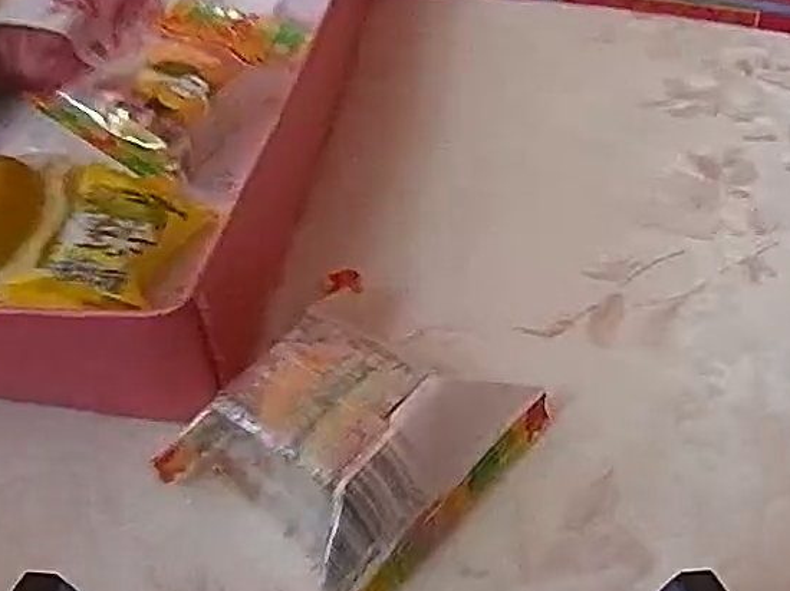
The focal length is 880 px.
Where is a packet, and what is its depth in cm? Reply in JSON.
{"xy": [359, 449], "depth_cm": 13.0}
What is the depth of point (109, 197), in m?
0.17
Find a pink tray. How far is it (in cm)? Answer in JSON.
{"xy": [160, 365], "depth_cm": 14.3}
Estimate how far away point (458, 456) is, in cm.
13.5
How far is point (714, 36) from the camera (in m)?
0.23
